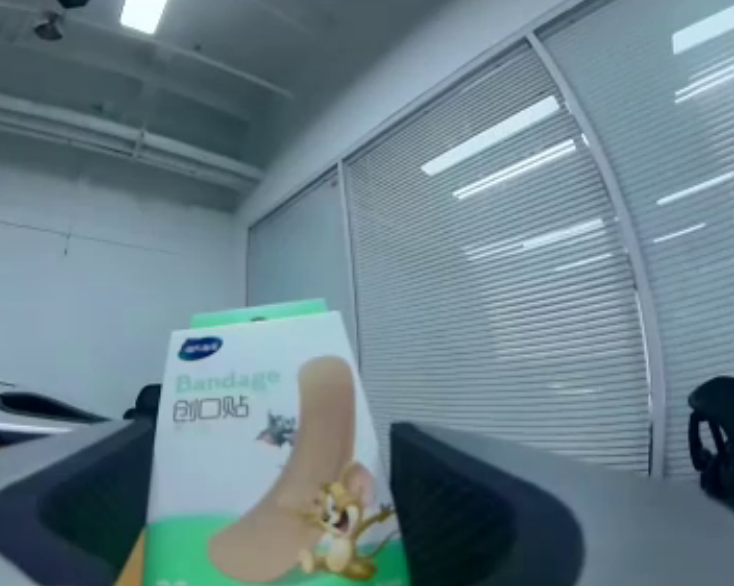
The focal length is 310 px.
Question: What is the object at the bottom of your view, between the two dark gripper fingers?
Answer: a box of bandages

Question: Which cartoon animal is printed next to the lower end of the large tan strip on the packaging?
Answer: a brown mouse

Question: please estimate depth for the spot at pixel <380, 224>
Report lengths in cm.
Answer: It's 110.0cm away.

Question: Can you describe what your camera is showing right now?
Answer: A white and green bandage box with cartoon characters on it sits between my gripper's dark fingers, in a room with white walls, glass panels with blinds and ceiling lights.

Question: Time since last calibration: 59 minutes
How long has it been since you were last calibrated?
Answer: 59 minutes

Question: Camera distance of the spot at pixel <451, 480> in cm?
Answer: 7.9cm, roughly.

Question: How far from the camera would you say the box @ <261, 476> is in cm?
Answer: About 9.1cm.

